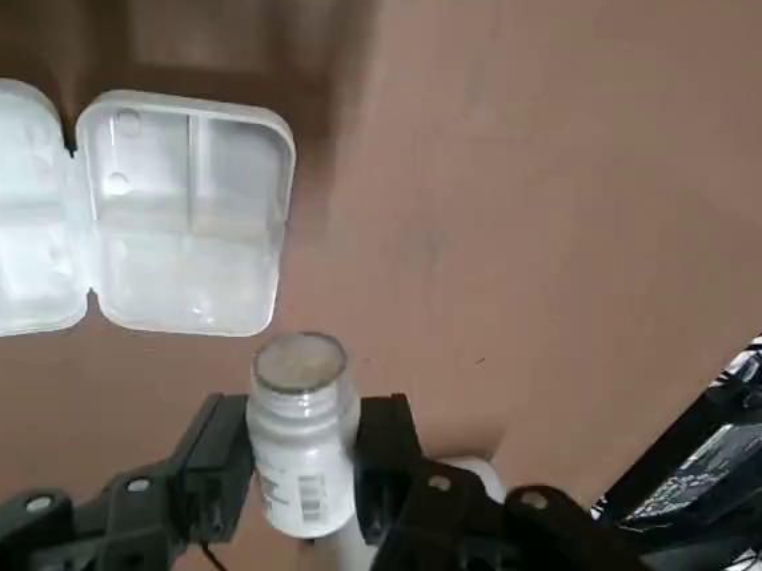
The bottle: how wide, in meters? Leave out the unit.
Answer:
0.025
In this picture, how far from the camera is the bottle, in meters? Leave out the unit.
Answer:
0.113
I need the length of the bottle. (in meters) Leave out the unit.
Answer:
0.054
